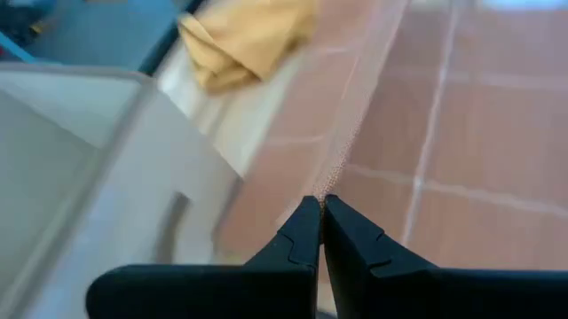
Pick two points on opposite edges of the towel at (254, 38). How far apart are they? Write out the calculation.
Real size ≈ 22.8 cm
Edges: (190, 56), (315, 23)
Size in the image = √((315 − 190)² + (56 − 23)²) = 129 px
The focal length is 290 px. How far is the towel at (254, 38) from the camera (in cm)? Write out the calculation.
Distance from the camera = focal length × real size / size in the image = 290 × 22.8 / 129 = 51.3 cm
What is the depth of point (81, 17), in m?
2.420
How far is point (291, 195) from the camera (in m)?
0.382
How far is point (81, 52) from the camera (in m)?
2.162
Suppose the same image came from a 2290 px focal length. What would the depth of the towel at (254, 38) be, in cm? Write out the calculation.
Distance from the camera = focal length × real size / size in the image = 2290 × 22.8 / 129 = 404.7 cm
